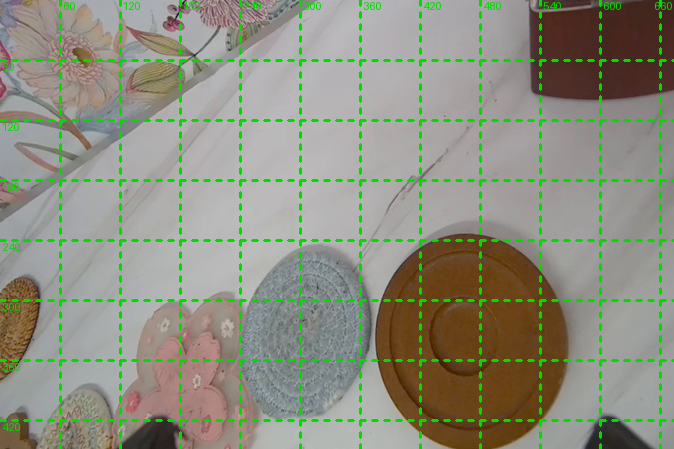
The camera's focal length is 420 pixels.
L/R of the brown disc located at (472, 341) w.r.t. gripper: right
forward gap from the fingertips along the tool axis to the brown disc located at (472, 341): 11.5 cm
